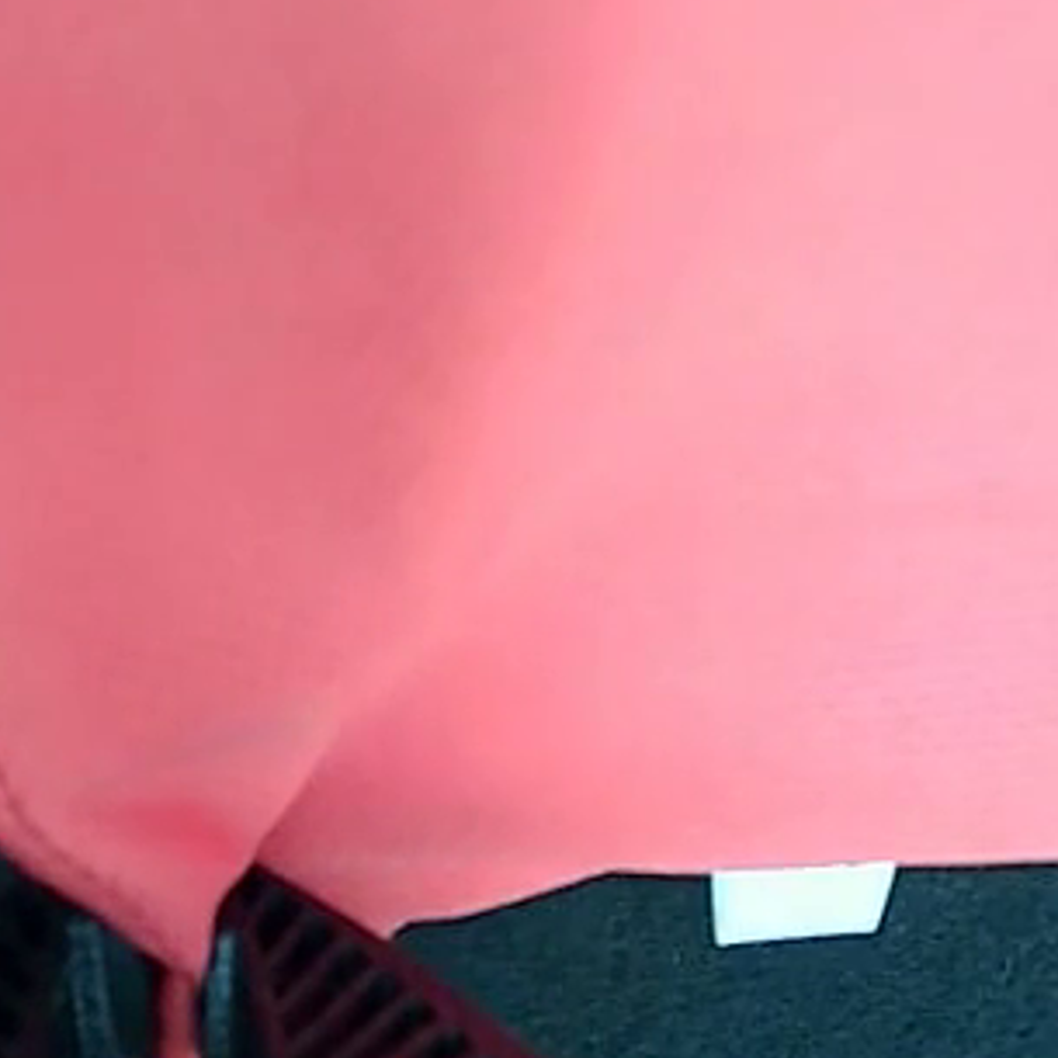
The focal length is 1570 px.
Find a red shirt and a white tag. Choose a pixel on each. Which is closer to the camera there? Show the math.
Red shirt: at (549, 383), depth ≈ 11.1 cm
White tag: at (799, 900), depth ≈ 17.4 cm
Depths: 11.1 < 17.4
Closer to the camera: red shirt
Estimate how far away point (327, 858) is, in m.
0.14
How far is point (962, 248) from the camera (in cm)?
11.3
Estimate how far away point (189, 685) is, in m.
0.12
